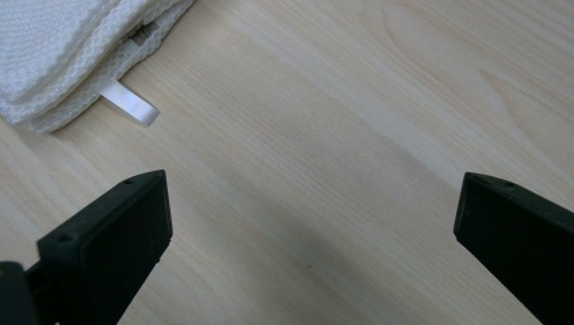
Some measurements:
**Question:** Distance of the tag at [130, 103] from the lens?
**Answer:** roughly 15.8cm

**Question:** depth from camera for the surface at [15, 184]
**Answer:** roughly 15.2cm

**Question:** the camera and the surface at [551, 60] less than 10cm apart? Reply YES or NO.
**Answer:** NO

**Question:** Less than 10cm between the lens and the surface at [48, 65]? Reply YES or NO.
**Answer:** NO

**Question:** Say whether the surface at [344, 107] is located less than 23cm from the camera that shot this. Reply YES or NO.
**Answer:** YES

